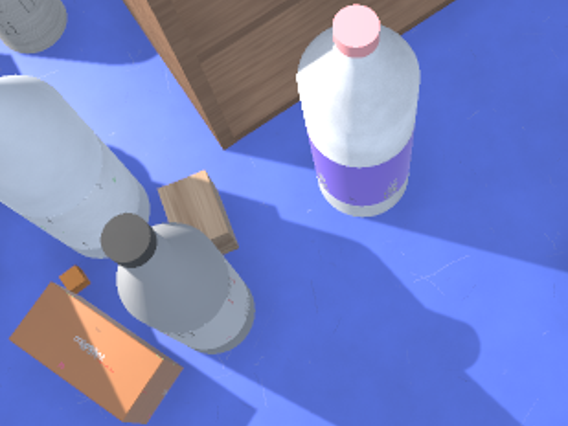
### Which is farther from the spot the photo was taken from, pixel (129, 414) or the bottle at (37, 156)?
pixel (129, 414)

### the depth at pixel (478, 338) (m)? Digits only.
0.781

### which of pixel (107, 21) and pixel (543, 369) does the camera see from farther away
pixel (107, 21)

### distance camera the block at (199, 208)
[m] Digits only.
0.770

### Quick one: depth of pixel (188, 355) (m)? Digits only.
0.804

